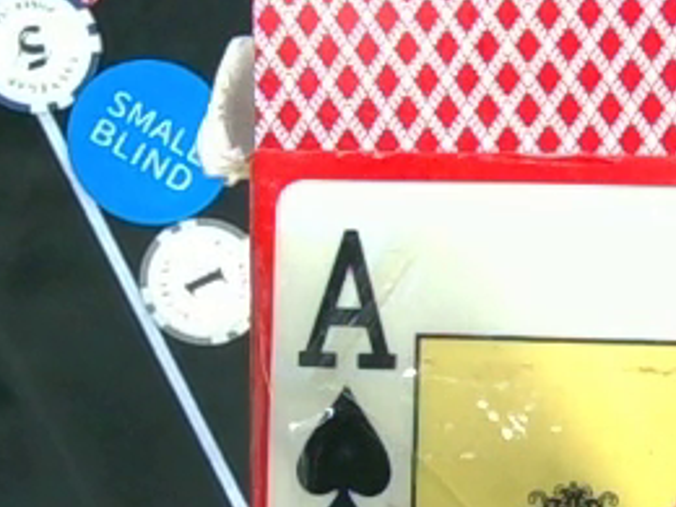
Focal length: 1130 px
### Which lies at the greater depth: point (367,81) or point (9,328)?
Point (9,328)

### Which lies at the greater depth: point (235,378) or point (599,22)?
Point (235,378)

### Which lies at the greater depth: point (84,438) or point (445,279)?
Point (84,438)

### Give the depth of point (599,165) relative to the camera. (Unit: mm)
107 mm

